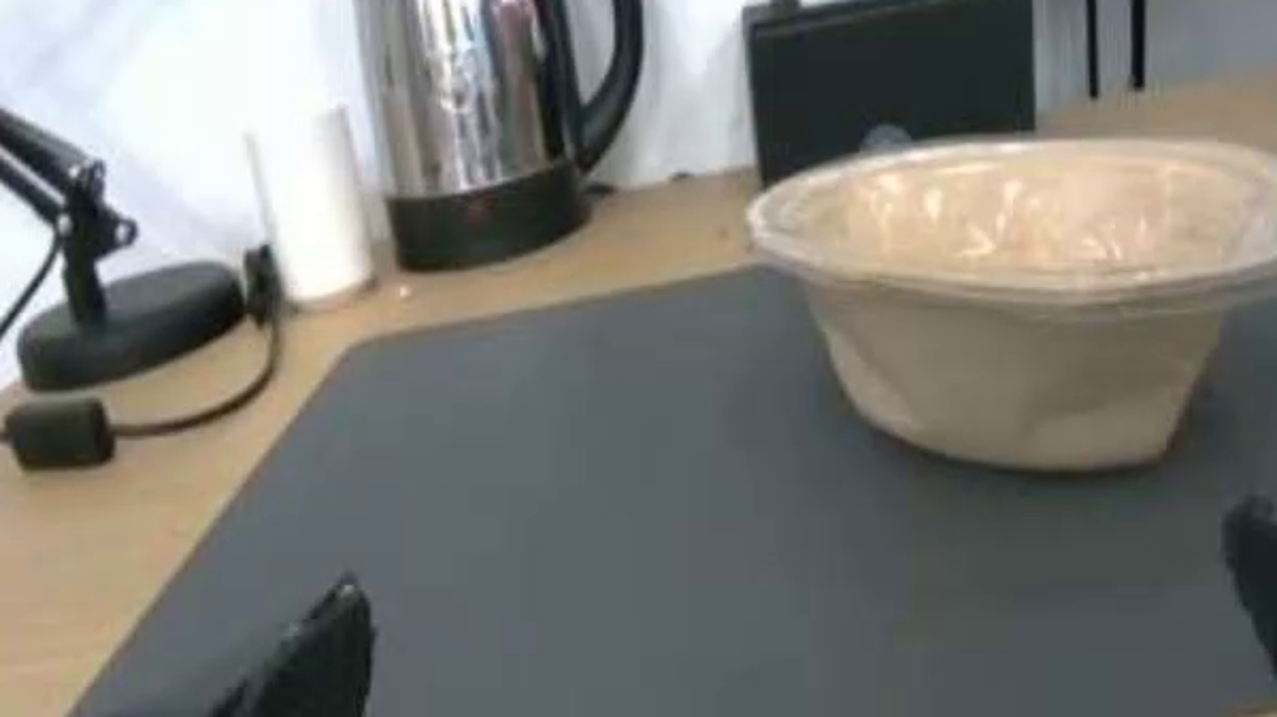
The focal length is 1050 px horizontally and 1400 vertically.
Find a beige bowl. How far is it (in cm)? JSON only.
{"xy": [1022, 298], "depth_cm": 29.0}
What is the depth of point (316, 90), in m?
0.793
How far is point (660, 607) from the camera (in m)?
0.314
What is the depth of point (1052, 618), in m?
0.278
